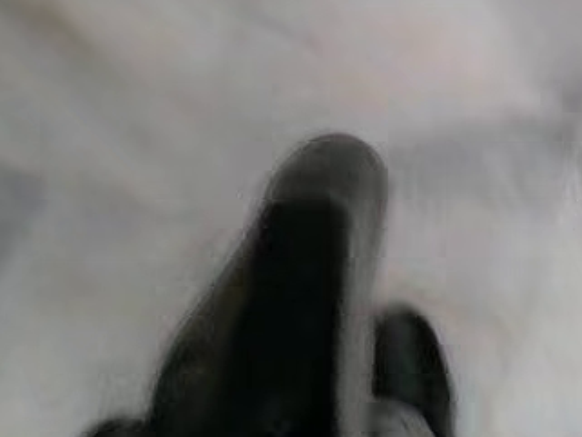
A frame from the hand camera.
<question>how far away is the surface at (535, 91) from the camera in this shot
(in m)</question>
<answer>0.607 meters</answer>
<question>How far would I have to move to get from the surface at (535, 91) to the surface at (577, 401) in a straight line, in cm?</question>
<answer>26.2 centimeters</answer>
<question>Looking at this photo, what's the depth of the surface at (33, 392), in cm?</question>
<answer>72.3 centimeters</answer>
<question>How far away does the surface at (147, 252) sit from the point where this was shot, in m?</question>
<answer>0.695 meters</answer>
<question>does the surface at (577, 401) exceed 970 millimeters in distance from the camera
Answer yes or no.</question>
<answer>no</answer>
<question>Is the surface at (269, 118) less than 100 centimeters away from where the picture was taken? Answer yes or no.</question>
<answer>yes</answer>
